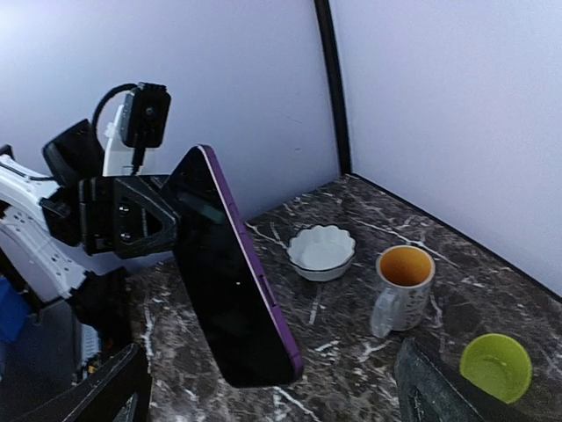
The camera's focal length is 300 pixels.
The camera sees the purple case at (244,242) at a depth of 155 millimeters.
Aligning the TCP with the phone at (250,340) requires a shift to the left.
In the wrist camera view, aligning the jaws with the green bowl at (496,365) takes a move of 334 millimeters right and 259 millimeters down.
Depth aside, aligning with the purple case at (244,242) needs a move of 15 millimeters left and 6 millimeters up.
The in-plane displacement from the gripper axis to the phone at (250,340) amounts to 13 millimeters left and 45 millimeters down.
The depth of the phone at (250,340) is 156 millimeters.
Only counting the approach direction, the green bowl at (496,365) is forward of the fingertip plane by 132 millimeters.
